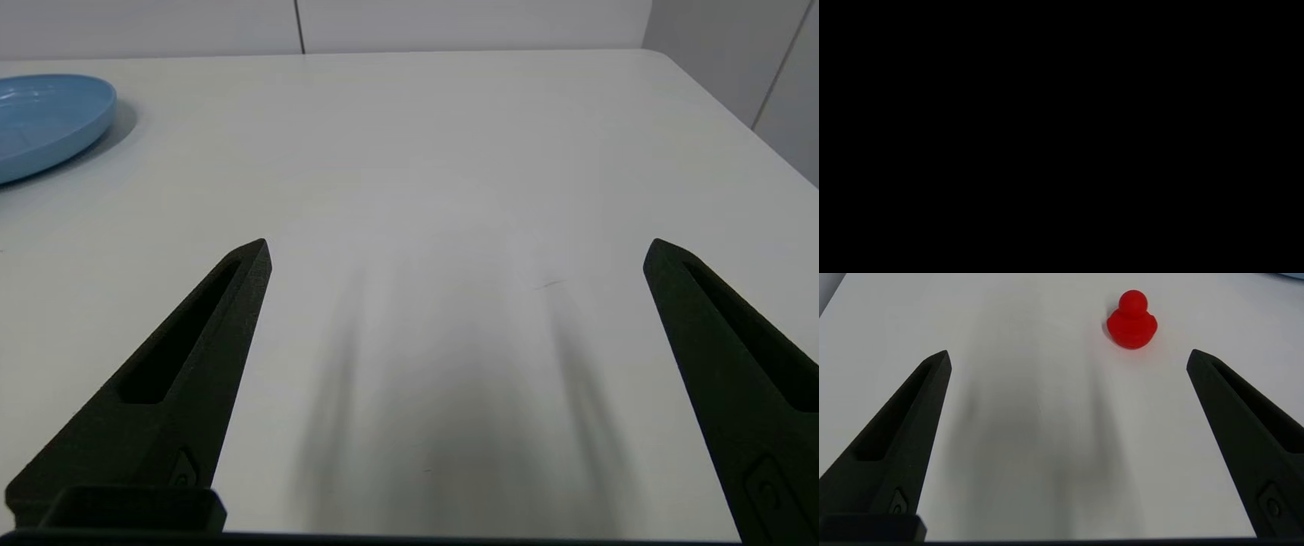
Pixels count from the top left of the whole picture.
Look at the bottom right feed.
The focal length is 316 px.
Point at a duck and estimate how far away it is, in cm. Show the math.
Location: (1131, 321)
Edge pixels: (1119, 345), (1146, 301)
Size in the image = √((1146 − 1119)² + (345 − 301)²) = 52 px
True size ≈ 4.7 cm
Depth = focal length × true size / size in the image = 316 × 4.7 / 52 = 28.6 cm
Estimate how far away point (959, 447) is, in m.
0.246
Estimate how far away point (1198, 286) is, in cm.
34.4
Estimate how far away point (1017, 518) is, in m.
0.212
